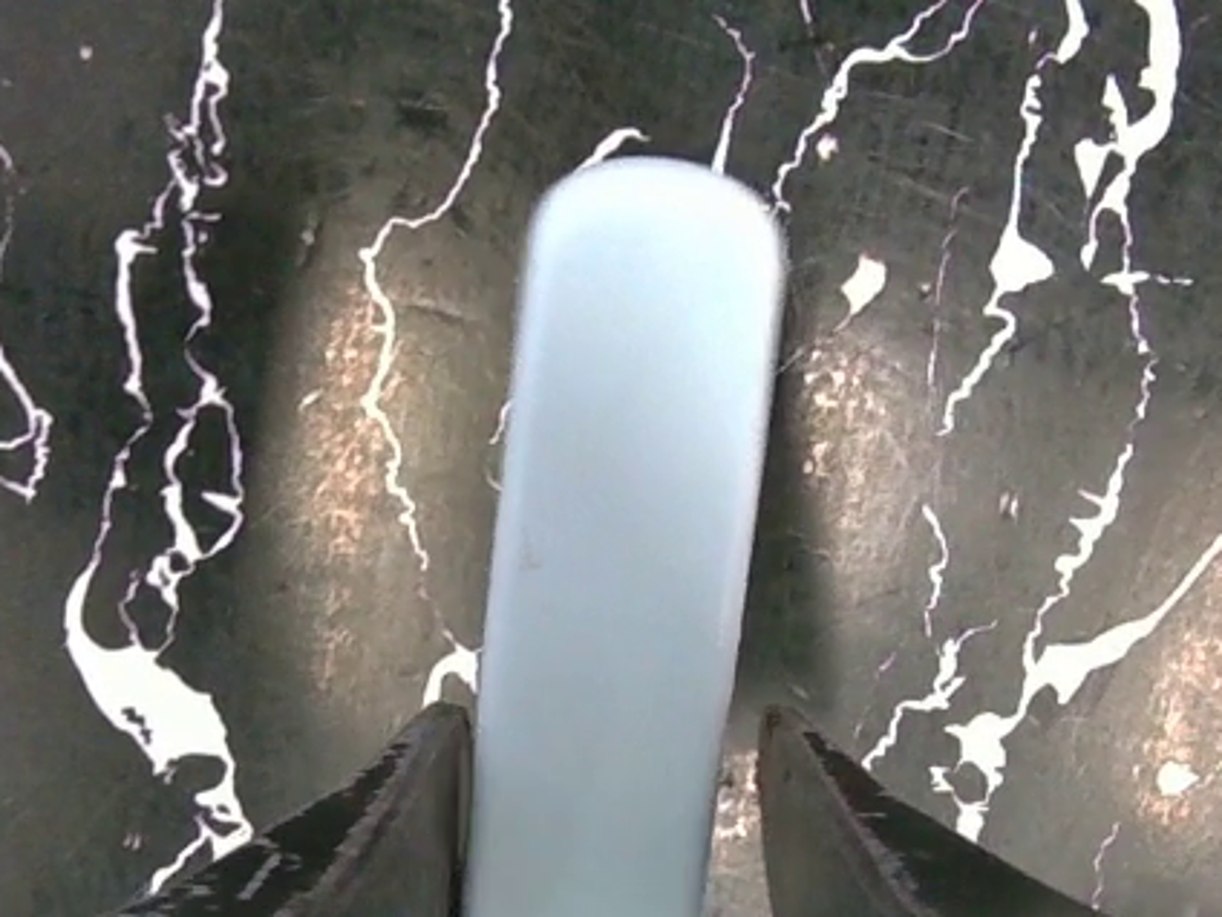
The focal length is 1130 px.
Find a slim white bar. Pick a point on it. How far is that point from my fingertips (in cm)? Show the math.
Where the fingertips would meet: at (617, 742), depth ≈ 14.9 cm
Slim white bar: at (655, 272), depth ≈ 12.3 cm
Ahead = object depth − fingertip depth = 12.3 − 14.9 = -2.6 cm
Right of the fingertips ≈ 0.4 cm
Down from the fingertips ≈ -5.4 cm
Straight-line distance = √(ahead² + right² + down²) = √((-2.6)² + 0.4² + (-5.4)²) = 6.0 cm
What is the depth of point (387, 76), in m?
0.147
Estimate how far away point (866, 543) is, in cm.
16.4
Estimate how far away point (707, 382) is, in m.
0.125
